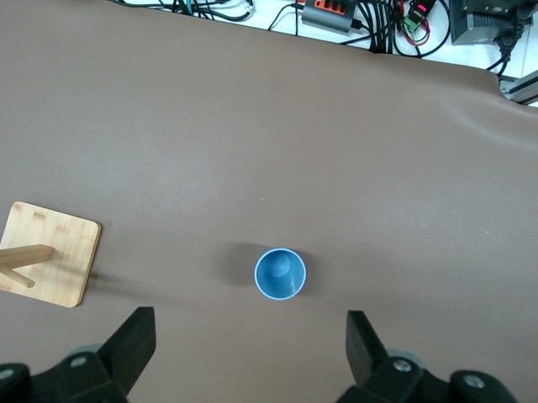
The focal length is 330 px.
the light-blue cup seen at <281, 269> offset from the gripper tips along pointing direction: 42.4 cm
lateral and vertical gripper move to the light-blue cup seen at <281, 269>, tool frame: 2.7 cm right, 9.2 cm down
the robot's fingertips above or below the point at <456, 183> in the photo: below
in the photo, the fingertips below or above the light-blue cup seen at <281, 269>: below
